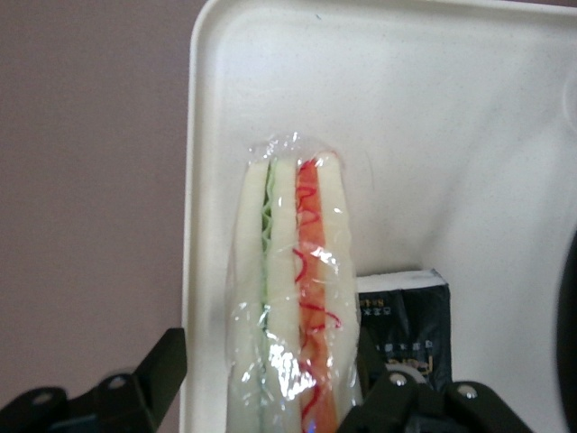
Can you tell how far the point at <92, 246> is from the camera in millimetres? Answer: 195
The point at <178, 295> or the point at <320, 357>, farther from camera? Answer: point at <178, 295>
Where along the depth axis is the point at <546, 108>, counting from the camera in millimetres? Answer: 176
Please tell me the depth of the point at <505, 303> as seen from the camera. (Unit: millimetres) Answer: 197
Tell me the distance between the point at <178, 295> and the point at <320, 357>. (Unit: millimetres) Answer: 109
